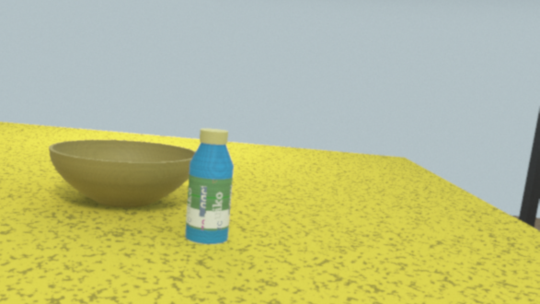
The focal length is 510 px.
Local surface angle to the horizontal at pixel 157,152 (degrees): 73
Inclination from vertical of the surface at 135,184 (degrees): 35
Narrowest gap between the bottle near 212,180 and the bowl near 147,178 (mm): 59
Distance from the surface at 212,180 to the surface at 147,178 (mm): 111
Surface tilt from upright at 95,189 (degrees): 45
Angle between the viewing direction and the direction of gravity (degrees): 82
